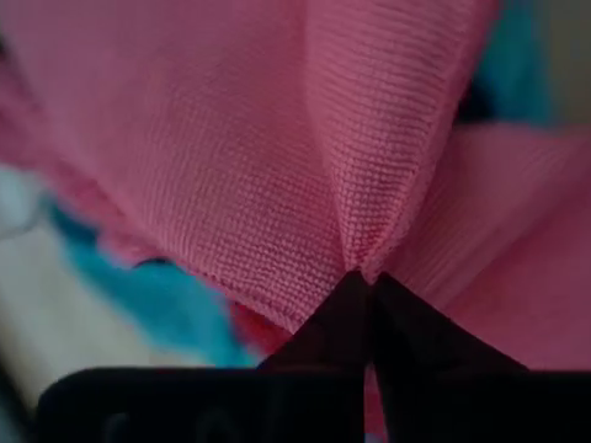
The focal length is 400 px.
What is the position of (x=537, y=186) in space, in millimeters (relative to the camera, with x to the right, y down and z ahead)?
(66, -10, 102)

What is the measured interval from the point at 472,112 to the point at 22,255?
0.331 m

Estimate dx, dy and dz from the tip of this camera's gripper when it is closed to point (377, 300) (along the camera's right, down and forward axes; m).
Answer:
(-0.003, -0.002, -0.021)

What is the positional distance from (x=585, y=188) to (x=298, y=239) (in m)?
0.079

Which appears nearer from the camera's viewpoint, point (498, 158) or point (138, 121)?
point (498, 158)

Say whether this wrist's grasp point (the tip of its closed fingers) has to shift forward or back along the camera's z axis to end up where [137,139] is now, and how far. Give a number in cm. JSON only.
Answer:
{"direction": "forward", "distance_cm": 3.0}

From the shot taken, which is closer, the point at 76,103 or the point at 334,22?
the point at 334,22

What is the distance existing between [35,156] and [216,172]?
0.336 ft

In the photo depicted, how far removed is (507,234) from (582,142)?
3.1 centimetres

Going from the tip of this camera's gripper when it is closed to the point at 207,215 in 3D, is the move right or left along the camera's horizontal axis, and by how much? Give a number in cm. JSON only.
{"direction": "left", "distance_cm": 4.8}

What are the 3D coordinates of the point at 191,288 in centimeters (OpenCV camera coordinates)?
(-4.4, 2.9, 17.7)

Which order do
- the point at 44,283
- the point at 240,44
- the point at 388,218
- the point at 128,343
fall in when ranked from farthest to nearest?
the point at 44,283
the point at 128,343
the point at 240,44
the point at 388,218

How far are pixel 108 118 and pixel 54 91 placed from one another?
30 millimetres

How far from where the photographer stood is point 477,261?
0.371 feet

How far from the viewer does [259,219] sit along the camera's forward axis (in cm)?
11.7

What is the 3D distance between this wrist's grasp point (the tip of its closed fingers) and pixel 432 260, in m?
0.020

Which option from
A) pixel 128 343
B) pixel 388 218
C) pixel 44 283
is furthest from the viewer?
pixel 44 283

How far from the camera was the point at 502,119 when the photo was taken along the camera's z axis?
0.347ft

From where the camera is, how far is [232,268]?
0.399 ft

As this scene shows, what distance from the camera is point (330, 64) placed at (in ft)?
0.344

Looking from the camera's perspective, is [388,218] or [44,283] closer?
[388,218]

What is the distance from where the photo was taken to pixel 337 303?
8.3 cm

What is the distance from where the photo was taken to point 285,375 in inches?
1.40

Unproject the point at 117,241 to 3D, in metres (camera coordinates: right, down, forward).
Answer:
(-0.074, 0.009, 0.175)

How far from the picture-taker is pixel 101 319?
27.5 centimetres

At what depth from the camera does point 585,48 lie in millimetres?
98

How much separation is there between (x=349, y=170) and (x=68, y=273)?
0.250 m
